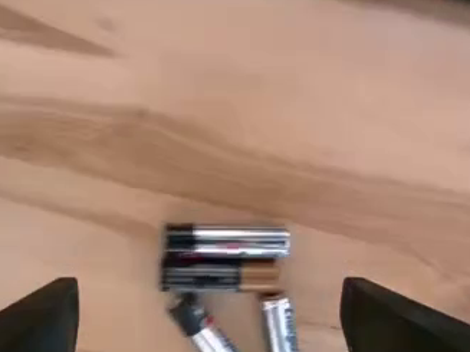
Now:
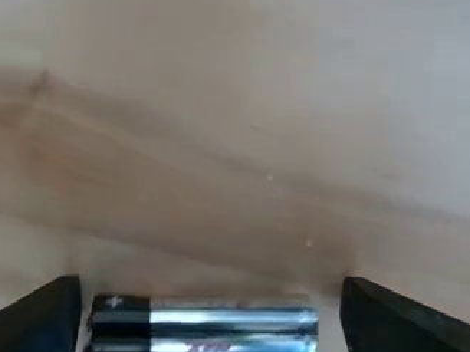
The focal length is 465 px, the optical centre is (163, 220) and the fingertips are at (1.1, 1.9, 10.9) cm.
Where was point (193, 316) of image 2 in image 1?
[219, 233]
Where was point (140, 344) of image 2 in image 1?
[189, 248]
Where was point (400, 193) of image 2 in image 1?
[335, 164]
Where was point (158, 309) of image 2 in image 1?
[202, 229]
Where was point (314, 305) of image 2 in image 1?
[287, 227]
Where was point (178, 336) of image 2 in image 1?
[211, 243]
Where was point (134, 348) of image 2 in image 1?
[185, 250]
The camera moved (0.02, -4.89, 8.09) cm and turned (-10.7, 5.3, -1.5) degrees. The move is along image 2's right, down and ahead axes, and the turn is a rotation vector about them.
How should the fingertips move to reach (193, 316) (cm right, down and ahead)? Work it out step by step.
Same point in image 1: (219, 233)
Lens distortion: small
Corrected for the turn = (219, 233) rotated by (10.7, -5.3, 1.5) degrees = (177, 147)
Parallax in y = 147 − 316 = -169 px
Pixels from centre = 147 − 220 = -73 px
Depth = (focal length × move down − pixels from centre × move ahead) ÷ parallax = (465 × (-4.89) − (-73) × 8.09) ÷ (-169) = (-2273.85 − (-590.57)) ÷ (-169) = -1683.28 ÷ (-169) = 10.0 cm
Right of the camera = (x − centre x) × depth ÷ focal length = (193 − 163) × 10.0 ÷ 465 = 0.6 cm
Down from the camera = (y − centre y) × depth ÷ focal length = (316 − 220) × 10.0 ÷ 465 = 2.1 cm
From the fingertips = (right, down, depth) − fingertips = (0.6, 2.1, 10.0) − (1.1, 1.9, 10.9) = (-0.5, 0.2, -0.9) cm
Would the fingertips close on that exact spot? yes
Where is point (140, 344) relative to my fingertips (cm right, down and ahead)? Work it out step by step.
Same point in image 1: (189, 248)
Lens distortion: small
Corrected for the turn = (189, 248) rotated by (10.7, -5.3, 1.5) degrees = (146, 161)
Parallax in y = 161 − 344 = -183 px
Pixels from centre = 161 − 220 = -59 px
Depth = (focal length × move down − pixels from centre × move ahead) ÷ parallax = (465 × (-4.89) − (-59) × 8.09) ÷ (-183) = (-2273.85 − (-477.31)) ÷ (-183) = -1796.54 ÷ (-183) = 9.8 cm
Right of the camera = (x − centre x) × depth ÷ focal length = (140 − 163) × 9.8 ÷ 465 = -0.5 cm
Down from the camera = (y − centre y) × depth ÷ focal length = (344 − 220) × 9.8 ÷ 465 = 2.6 cm
From the fingertips = (right, down, depth) − fingertips = (-0.5, 2.6, 9.8) − (1.1, 1.9, 10.9) = (-1.6, 0.7, -1.1) cm
Would the fingertips close on that exact spot? yes
